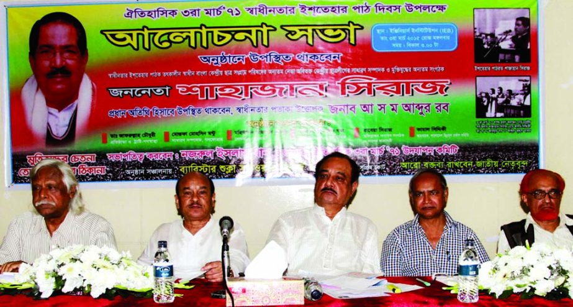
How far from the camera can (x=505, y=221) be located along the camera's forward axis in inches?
199

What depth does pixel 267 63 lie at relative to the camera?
5.02 m

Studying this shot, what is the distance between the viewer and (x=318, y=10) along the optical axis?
5.00m

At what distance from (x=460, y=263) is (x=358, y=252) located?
4.62 feet

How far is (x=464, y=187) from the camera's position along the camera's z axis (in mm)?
5039

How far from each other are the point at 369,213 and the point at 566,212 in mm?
1566

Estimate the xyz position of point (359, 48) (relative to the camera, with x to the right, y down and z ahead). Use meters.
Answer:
(0.57, -0.82, 5.00)

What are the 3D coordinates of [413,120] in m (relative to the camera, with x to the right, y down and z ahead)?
(1.00, -0.26, 4.99)

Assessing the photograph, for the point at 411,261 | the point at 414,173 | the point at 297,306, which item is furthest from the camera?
the point at 414,173

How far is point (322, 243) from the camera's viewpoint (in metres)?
4.27

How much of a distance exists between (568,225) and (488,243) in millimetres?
773

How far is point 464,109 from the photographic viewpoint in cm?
498

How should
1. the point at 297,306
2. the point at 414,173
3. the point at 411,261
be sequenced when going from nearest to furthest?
the point at 297,306 < the point at 411,261 < the point at 414,173

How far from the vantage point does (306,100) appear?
197 inches

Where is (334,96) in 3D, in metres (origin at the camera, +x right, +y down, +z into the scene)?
(0.38, -0.45, 5.00)

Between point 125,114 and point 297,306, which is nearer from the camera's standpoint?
point 297,306

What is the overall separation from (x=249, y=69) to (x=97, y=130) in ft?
4.27

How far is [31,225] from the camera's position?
175 inches

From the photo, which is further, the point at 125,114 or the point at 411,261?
the point at 125,114

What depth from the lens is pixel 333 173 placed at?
4.40 meters

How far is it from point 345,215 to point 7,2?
3.19m

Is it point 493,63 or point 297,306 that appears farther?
point 493,63

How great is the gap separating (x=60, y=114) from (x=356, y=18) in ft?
8.09
